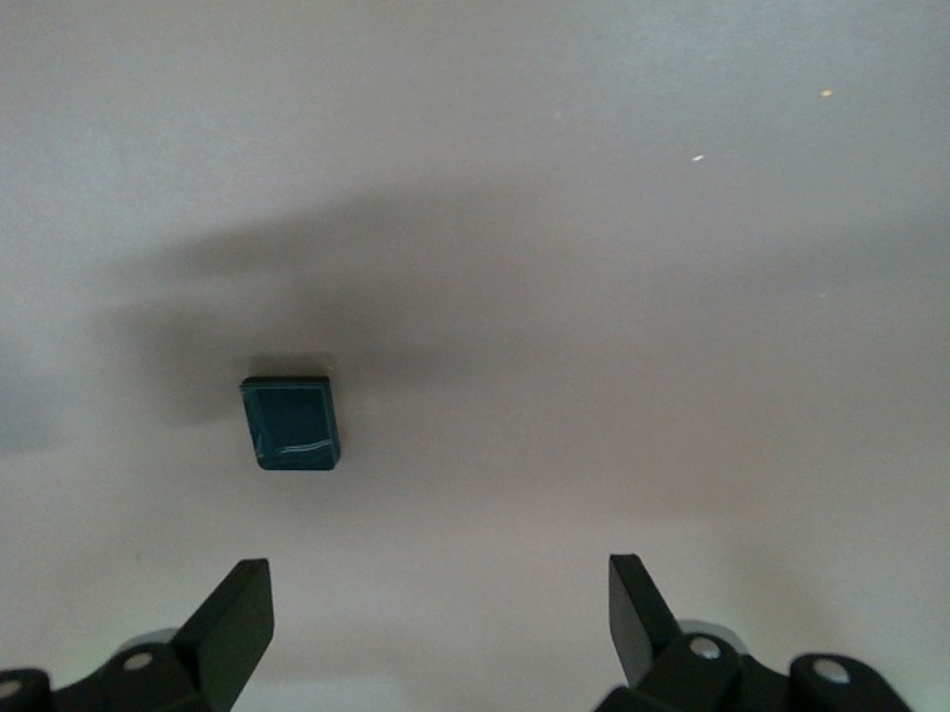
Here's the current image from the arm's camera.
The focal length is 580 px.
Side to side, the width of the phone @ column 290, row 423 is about 8 centimeters.
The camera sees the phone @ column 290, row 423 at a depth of 47 centimeters.
